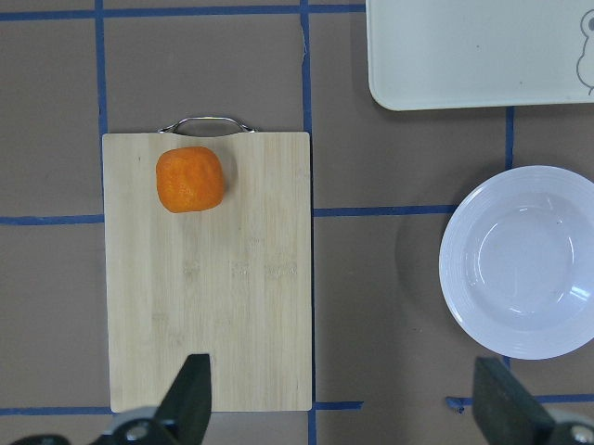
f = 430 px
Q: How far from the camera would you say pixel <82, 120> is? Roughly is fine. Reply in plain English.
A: Roughly 51 cm.
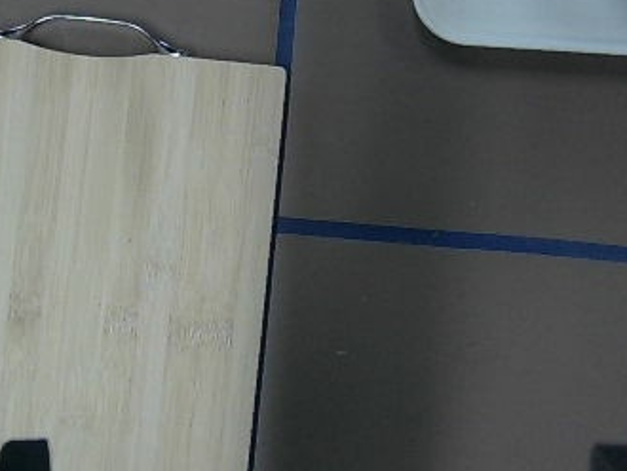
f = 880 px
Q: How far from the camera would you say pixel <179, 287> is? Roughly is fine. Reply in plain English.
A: Roughly 52 cm.
